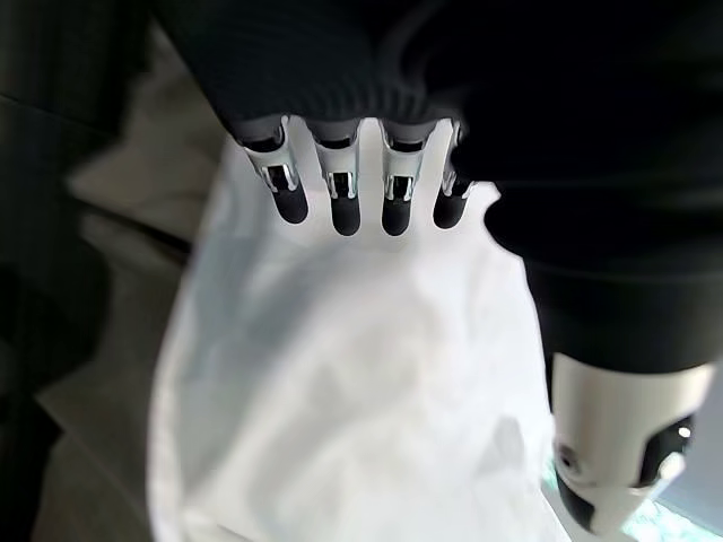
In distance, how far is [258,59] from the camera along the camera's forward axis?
2.60 inches

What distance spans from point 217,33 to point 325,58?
20 mm

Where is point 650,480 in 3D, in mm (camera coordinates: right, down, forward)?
(52, 35, 66)

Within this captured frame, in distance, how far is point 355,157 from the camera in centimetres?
14.1

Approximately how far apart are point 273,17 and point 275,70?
12 millimetres

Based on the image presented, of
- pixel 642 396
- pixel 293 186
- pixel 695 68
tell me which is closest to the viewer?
pixel 695 68

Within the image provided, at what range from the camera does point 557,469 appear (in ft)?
0.262

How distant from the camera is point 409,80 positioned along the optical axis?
0.061 m

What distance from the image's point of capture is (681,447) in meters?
0.061

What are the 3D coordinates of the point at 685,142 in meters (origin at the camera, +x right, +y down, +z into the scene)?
(0.038, -0.018, 0.042)

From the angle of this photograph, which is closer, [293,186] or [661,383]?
[661,383]

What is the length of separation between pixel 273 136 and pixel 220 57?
48 millimetres

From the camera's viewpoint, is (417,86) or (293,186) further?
(293,186)

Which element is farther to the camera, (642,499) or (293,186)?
(293,186)

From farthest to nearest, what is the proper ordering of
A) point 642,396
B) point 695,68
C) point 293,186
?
point 293,186
point 642,396
point 695,68

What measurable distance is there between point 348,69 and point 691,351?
72 mm

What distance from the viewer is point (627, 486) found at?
2.67 inches

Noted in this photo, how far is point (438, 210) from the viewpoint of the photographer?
0.562 ft

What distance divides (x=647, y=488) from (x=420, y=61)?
0.086 meters

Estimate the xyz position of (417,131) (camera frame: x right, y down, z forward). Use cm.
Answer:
(1.6, -5.2, 11.5)

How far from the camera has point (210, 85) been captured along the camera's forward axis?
7.6 cm

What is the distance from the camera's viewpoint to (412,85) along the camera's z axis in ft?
0.205

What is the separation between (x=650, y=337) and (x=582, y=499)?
43 millimetres
